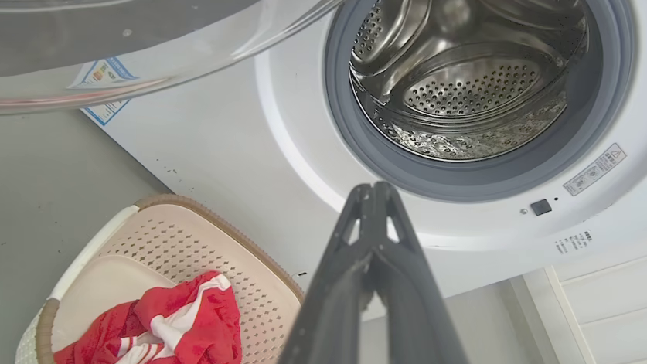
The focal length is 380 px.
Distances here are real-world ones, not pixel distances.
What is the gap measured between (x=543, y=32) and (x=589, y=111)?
37.2cm

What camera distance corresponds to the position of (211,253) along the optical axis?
54.9 cm

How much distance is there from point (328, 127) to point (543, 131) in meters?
0.285

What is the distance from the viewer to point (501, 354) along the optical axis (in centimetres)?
139.0

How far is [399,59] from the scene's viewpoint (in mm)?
806

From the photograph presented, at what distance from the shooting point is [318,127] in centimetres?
50.6

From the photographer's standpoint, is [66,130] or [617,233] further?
[66,130]

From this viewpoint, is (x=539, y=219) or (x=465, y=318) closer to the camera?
(x=539, y=219)

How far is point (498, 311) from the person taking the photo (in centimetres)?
157.1

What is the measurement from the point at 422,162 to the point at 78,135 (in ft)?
1.627

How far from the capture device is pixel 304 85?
1.564ft

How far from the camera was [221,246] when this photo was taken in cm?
53.9

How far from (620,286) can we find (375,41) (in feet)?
5.649

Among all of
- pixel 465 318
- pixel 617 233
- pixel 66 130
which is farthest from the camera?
pixel 465 318

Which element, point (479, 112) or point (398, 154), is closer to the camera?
point (398, 154)

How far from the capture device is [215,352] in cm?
48.0

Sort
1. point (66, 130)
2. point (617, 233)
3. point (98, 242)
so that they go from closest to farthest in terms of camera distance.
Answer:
point (98, 242) < point (617, 233) < point (66, 130)

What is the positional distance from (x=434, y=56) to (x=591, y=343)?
171.6 cm

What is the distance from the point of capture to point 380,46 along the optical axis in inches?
31.02

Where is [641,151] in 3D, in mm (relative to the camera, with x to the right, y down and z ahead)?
(381, -36, 400)

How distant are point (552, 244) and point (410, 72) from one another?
0.483 metres

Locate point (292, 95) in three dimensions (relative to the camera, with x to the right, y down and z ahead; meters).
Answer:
(-0.038, -0.110, 0.487)

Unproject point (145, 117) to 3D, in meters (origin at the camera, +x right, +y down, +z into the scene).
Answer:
(-0.239, -0.088, 0.549)
